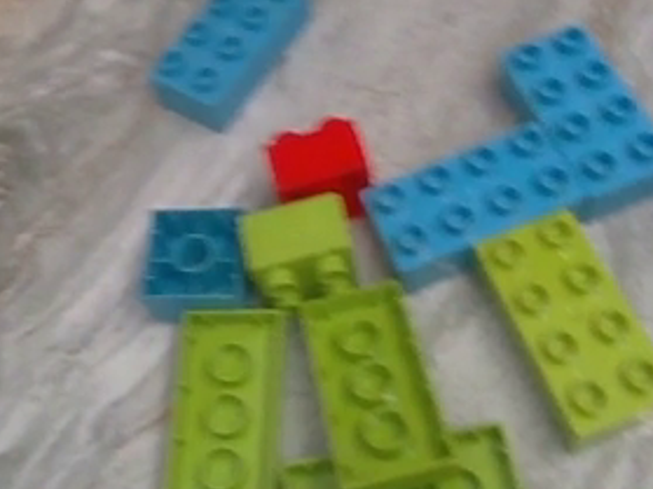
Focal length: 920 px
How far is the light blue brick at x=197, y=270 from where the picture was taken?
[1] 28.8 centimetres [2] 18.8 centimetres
1
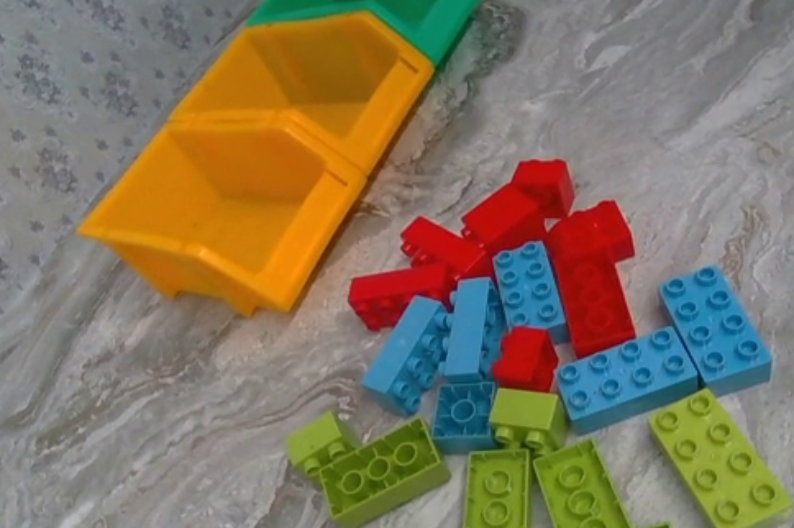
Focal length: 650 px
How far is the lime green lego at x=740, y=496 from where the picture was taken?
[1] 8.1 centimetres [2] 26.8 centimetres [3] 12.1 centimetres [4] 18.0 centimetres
2
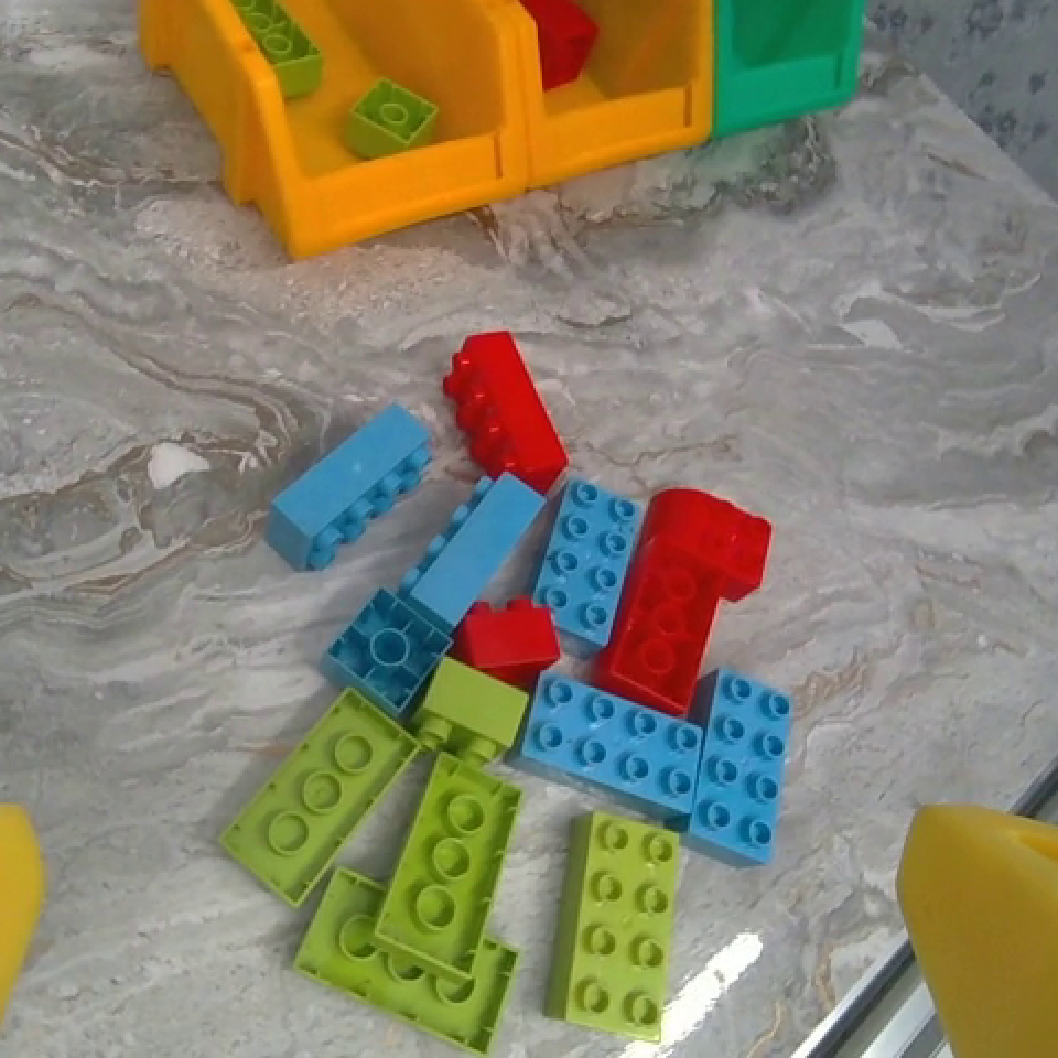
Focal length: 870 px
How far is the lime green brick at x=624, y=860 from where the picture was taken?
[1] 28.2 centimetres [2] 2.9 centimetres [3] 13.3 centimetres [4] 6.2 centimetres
1
